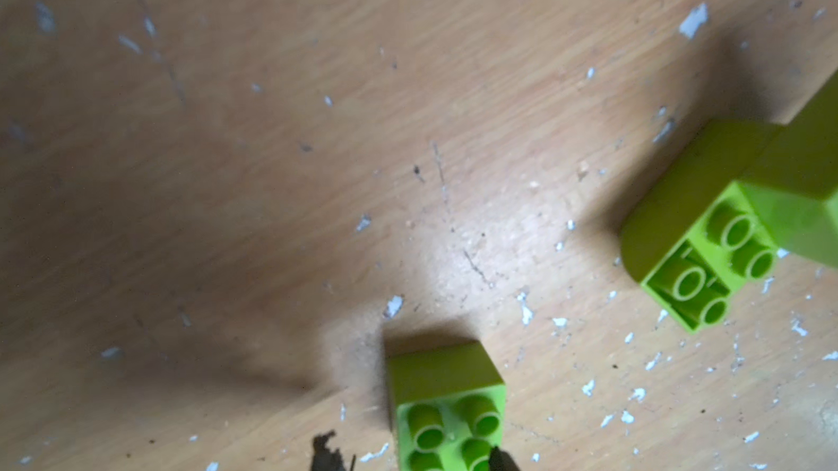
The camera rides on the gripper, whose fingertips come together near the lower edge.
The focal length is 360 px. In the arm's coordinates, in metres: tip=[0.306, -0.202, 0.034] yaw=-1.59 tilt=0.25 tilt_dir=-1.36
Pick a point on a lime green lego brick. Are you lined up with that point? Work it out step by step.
Lime green lego brick: at (824, 184)
Spot straight below the gripper: (406, 451)
Error right in the picture ≈ 0.087 m
Error up in the picture ≈ 0.069 m
Picture right, in the arm's axes = (cos(yaw), sin(yaw)) = (cos(-1.59), sin(-1.59)) = (-0.019, -1.000)
Picture up, in the arm's axes = (-sin(yaw), cos(yaw)) = (1.000, -0.019)
Move = error right × picture right + error up × picture up = 0.087 × (-0.019, -1.000) + 0.069 × (1.000, -0.019) = (0.067, -0.088) m
Goal = tip + move = (0.306, -0.202) + (0.067, -0.088) = (0.373, -0.290) m
Length of the move = √(0.067² + (-0.088)²) = 0.111 m
Lined up (within 0.02 m)? 0.111 ≥ 0.02, so no
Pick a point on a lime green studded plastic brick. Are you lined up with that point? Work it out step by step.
Lime green studded plastic brick: at (446, 385)
Spot straight below the gripper: (406, 451)
Error right in the picture ≈ 0.013 m
Error up in the picture ≈ 0.017 m
Picture right, in the arm's axes = (cos(yaw), sin(yaw)) = (cos(-1.59), sin(-1.59)) = (-0.019, -1.000)
Picture up, in the arm's axes = (-sin(yaw), cos(yaw)) = (1.000, -0.019)
Move = error right × picture right + error up × picture up = 0.013 × (-0.019, -1.000) + 0.017 × (1.000, -0.019) = (0.017, -0.013) m
Goal = tip + move = (0.306, -0.202) + (0.017, -0.013) = (0.323, -0.215) m
Length of the move = √(0.017² + (-0.013)²) = 0.021 m
Lined up (within 0.02 m)? 0.021 ≥ 0.02, so no
